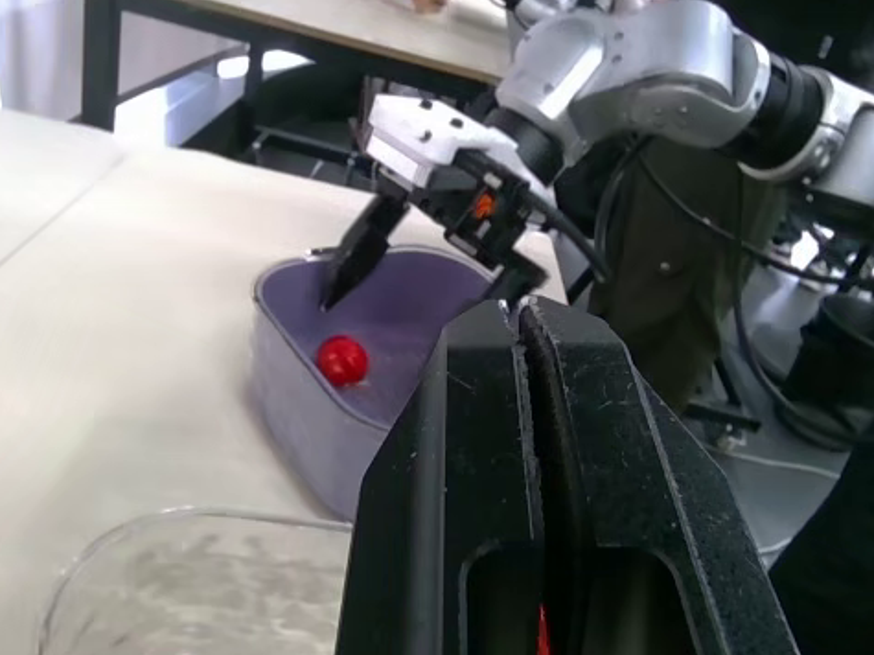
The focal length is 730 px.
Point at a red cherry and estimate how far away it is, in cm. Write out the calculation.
Pixel: (343, 361)
Edges: (323, 342), (361, 379)
Apparent span = √((361 - 323)² + (379 - 342)²) = 53 px
True span ≈ 2.9 cm
Distance = focal length × true span / apparent span = 730 × 2.9 / 53 = 39.9 cm
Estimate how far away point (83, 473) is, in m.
0.334
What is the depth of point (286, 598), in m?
0.299
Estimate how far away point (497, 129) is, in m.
0.345
